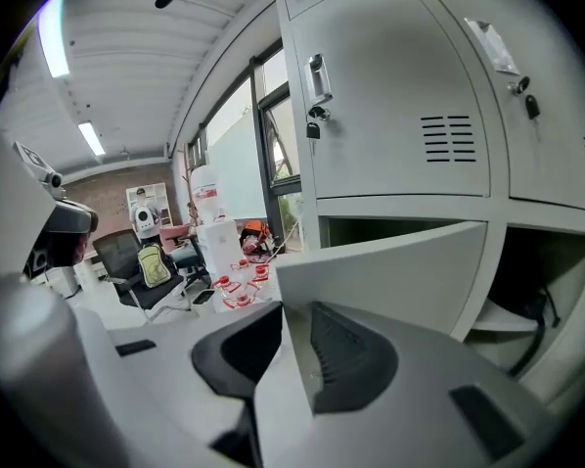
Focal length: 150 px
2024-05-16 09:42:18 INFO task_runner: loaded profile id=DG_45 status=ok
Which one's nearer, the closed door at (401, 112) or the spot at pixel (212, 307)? the closed door at (401, 112)
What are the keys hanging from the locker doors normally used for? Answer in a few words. Locking and unlocking the doors.
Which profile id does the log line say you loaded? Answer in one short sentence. The loaded profile id is DG_45.
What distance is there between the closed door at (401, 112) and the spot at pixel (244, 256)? 144.6 centimeters
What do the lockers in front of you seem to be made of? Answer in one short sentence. They seem to be made of painted metal.
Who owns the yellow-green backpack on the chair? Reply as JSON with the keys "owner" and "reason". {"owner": null, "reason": "The photo doesn't show who owns the backpack."}
